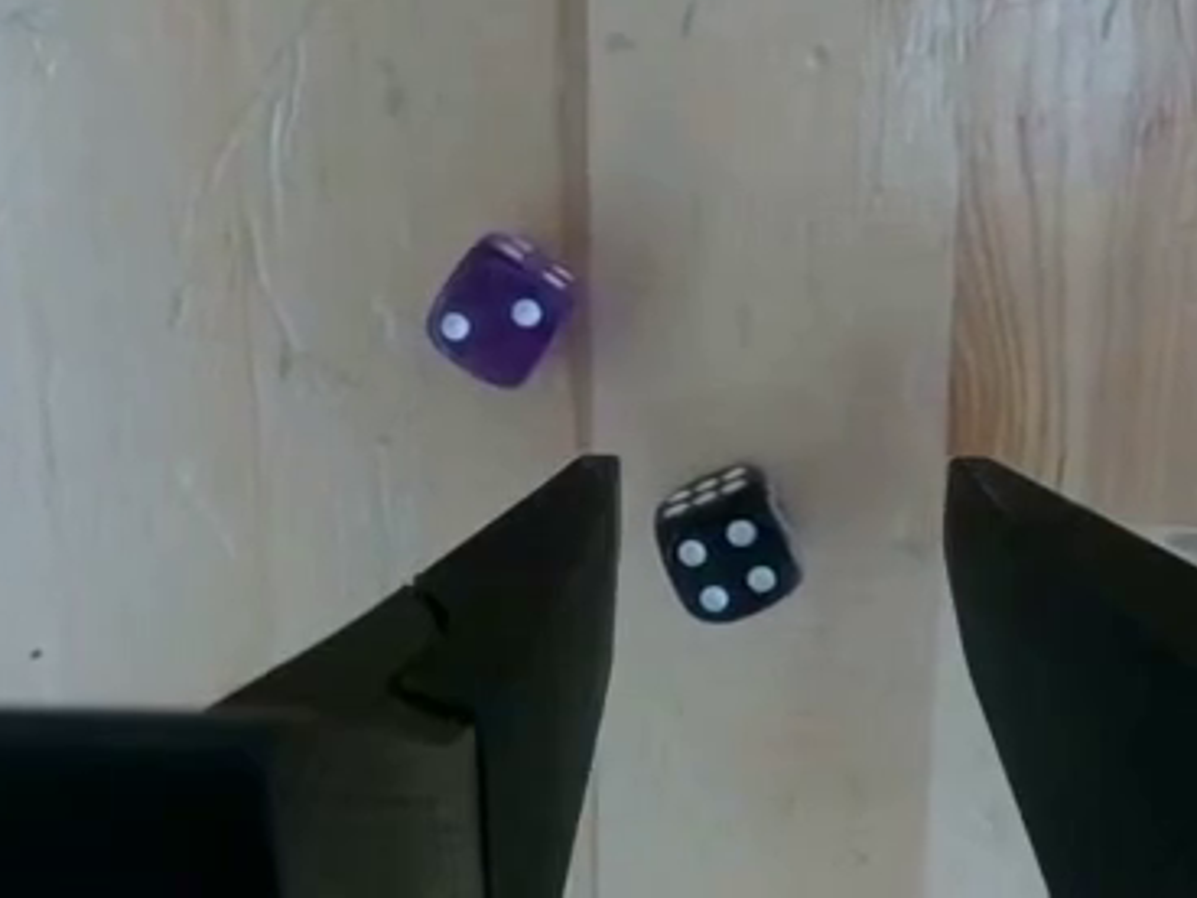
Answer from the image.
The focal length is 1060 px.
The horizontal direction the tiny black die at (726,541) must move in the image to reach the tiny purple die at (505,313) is left.
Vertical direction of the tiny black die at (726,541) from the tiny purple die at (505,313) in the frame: down
